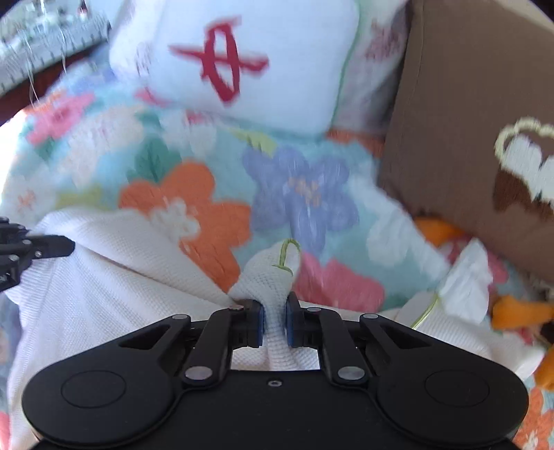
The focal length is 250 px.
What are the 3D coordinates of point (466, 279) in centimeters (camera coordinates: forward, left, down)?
(22.1, -21.0, 4.3)

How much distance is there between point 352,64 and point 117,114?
362 millimetres

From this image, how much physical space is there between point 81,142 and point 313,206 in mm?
360

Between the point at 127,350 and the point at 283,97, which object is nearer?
the point at 127,350

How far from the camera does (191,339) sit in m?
0.080

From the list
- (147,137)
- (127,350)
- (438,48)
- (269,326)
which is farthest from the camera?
(147,137)

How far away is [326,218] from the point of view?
0.263 metres

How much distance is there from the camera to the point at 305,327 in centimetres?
9.5

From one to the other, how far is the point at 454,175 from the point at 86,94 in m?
0.659

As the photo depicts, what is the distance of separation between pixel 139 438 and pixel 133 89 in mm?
533

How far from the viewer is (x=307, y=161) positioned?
0.301 meters

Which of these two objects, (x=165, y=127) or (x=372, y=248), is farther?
(x=165, y=127)

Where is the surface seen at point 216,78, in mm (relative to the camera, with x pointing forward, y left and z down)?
(296, 78, -221)

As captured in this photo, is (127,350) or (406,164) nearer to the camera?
(127,350)

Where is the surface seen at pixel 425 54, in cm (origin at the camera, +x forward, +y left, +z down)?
(20.8, -18.1, -22.2)

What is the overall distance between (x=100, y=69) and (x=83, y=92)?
145 mm

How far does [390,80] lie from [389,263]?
263mm

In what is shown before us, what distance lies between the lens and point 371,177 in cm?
30.7

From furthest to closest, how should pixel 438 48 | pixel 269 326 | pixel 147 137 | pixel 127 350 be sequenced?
pixel 147 137
pixel 438 48
pixel 269 326
pixel 127 350

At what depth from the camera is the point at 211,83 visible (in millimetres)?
303

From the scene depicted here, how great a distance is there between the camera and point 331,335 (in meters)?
0.075

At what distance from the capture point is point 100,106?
341mm

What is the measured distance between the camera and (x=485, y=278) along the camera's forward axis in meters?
0.221
